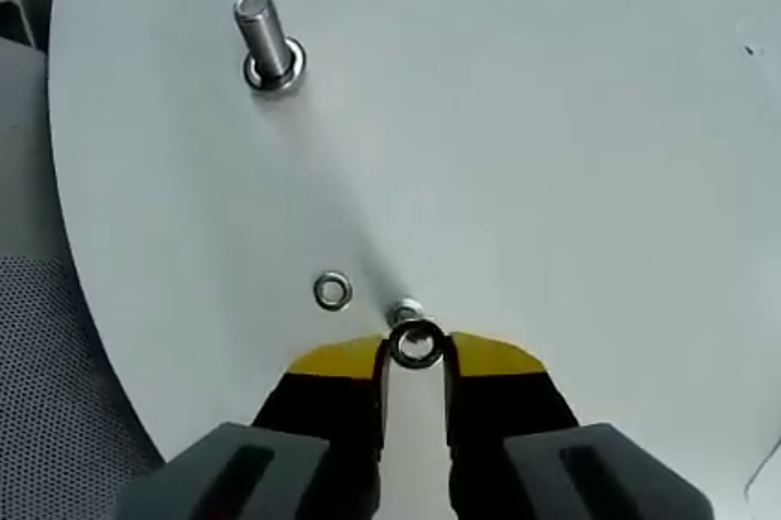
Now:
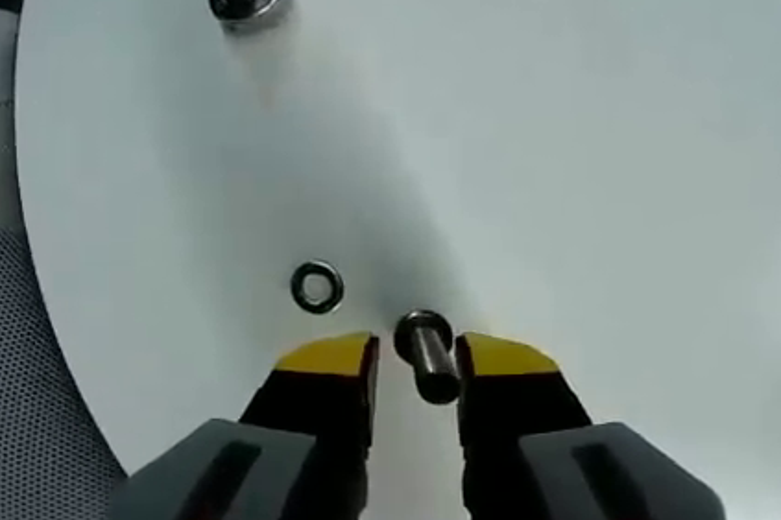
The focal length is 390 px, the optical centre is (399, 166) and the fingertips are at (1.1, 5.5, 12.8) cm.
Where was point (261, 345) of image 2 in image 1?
[281, 340]
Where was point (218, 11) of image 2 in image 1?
[251, 82]
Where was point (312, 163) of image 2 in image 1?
[327, 200]
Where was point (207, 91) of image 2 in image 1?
[241, 143]
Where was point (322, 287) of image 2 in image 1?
[336, 291]
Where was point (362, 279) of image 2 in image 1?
[367, 285]
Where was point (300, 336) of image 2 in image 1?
[314, 337]
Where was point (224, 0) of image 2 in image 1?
[256, 75]
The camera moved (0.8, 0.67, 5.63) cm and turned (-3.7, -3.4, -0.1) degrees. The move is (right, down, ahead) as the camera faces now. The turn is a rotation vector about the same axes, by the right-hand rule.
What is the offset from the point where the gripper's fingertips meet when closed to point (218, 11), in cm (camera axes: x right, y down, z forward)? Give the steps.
Same point in image 1: (251, 82)
Lens distortion: too large to triangulate
Depth by eye ≈ 14.4 cm
Right of the camera ≈ -7.7 cm
Down from the camera ≈ -6.6 cm
Offset = (right, down, depth) - fingertips = (-7.7, -6.6, 14.4) - (1.1, 5.5, 12.8) = (-8.8, -12.1, 1.6) cm
If I closed now, would that point be between the fingertips? no
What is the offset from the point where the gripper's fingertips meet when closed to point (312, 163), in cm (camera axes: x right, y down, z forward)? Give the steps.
Same point in image 1: (327, 200)
Lens distortion: small
With the camera's turn undone = (327, 200) rotated by (3.7, 3.4, 0.1) degrees = (351, 174)
Parallax in x = 351 - 312 = 39 px
Pixels from centre = 351 - 399 = -48 px
Depth = (focal length * move right - pixels from centre * move ahead) / parallax = (390 * 0.8 - (-48) * 5.63) / 39 = (312 - (-270.24)) / 39 = 582.24 / 39 = 14.9 cm
Right of the camera = (x - centre x) * depth / focal length = (312 - 399) * 14.9 / 390 = -3.3 cm
Down from the camera = (y - centre y) * depth / focal length = (163 - 166) * 14.9 / 390 = -0.1 cm
Offset = (right, down, depth) - fingertips = (-3.3, -0.1, 14.9) - (1.1, 5.5, 12.8) = (-4.4, -5.6, 2.1) cm
If I closed now, would that point be between the fingertips? no
